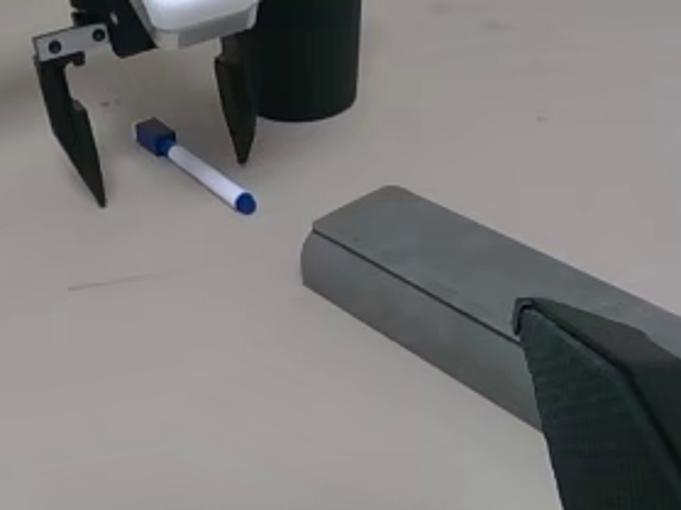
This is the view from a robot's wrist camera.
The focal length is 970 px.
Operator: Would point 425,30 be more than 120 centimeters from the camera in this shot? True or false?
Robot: false
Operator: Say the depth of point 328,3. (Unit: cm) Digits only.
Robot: 49.3
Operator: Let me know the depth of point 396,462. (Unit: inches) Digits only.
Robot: 12.4
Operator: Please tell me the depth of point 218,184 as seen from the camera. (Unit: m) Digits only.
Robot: 0.461
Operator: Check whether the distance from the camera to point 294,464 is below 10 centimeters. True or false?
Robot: false
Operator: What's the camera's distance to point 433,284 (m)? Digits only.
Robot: 0.353
